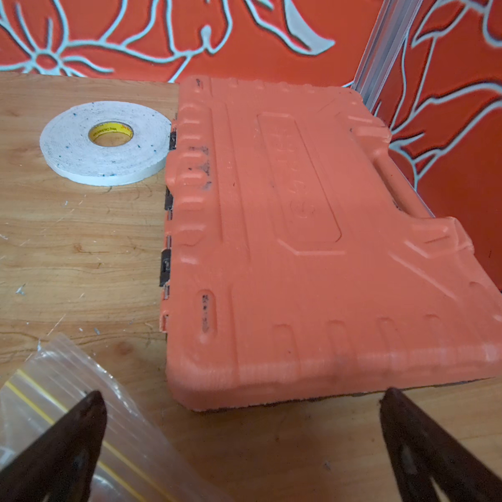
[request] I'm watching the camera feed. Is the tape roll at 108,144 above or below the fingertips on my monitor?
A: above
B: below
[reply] A: above
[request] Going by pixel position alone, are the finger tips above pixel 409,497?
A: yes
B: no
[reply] A: yes
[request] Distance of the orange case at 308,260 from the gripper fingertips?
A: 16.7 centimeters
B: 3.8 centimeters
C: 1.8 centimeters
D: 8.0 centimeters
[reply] D: 8.0 centimeters
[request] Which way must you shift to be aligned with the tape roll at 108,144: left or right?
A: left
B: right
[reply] A: left
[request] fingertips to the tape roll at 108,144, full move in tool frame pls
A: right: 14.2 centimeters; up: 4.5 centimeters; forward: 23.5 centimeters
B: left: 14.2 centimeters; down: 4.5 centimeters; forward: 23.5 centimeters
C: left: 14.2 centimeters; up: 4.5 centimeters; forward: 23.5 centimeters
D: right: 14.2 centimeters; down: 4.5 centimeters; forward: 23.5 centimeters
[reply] C: left: 14.2 centimeters; up: 4.5 centimeters; forward: 23.5 centimeters
